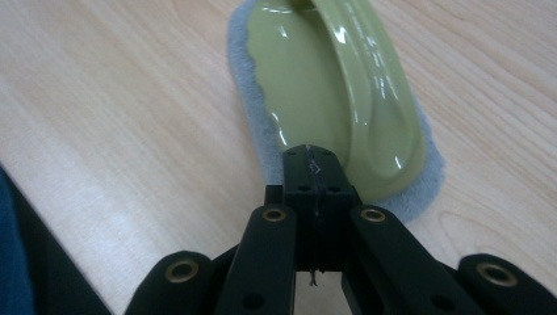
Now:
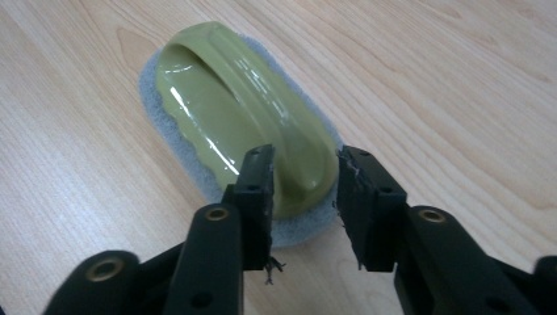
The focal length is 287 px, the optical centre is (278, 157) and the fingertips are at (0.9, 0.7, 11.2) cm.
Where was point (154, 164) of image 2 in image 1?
[225, 119]
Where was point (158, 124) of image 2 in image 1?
[235, 61]
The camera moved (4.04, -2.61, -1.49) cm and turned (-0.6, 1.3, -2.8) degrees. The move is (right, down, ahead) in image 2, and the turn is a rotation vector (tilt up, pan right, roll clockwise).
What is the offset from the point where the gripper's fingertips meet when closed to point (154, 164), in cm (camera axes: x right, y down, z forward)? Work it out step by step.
Same point in image 1: (225, 119)
Lens distortion: small
Without the rotation = (225, 119) rotated by (0.6, -1.3, 2.8) degrees = (220, 113)
Shift in x = 220 − 154 = 66 px
Pixels from centre = 220 − 278 = -58 px
Depth = (focal length × move right − pixels from centre × move ahead) / shift = (287 × 4.04 − (-58) × (-1.49)) / 66 = (1159.48 − 86.42) / 66 = 1073.06 / 66 = 16.3 cm
Right of the camera = (x − centre x) × depth / focal length = (154 − 278) × 16.3 / 287 = -7.0 cm
Down from the camera = (y − centre y) × depth / focal length = (164 − 157) × 16.3 / 287 = 0.4 cm
Offset = (right, down, depth) − fingertips = (-7.0, 0.4, 16.3) − (0.9, 0.7, 11.2) = (-7.9, -0.3, 5.1) cm
Would closing now pinch that exact spot? no
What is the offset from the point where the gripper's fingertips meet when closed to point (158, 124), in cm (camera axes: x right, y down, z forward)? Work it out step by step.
Same point in image 1: (235, 61)
Lens distortion: small
Without the rotation = (235, 61) rotated by (0.6, -1.3, 2.8) degrees = (233, 55)
Shift in x = 233 − 158 = 75 px
Pixels from centre = 233 − 278 = -45 px
Depth = (focal length × move right − pixels from centre × move ahead) / shift = (287 × 4.04 − (-45) × (-1.49)) / 75 = (1159.48 − 67.05) / 75 = 1092.43 / 75 = 14.6 cm
Right of the camera = (x − centre x) × depth / focal length = (158 − 278) × 14.6 / 287 = -6.1 cm
Down from the camera = (y − centre y) × depth / focal length = (124 − 157) × 14.6 / 287 = -1.7 cm
Offset = (right, down, depth) − fingertips = (-6.1, -1.7, 14.6) − (0.9, 0.7, 11.2) = (-7.0, -2.4, 3.4) cm
Would closing now pinch that exact spot? no
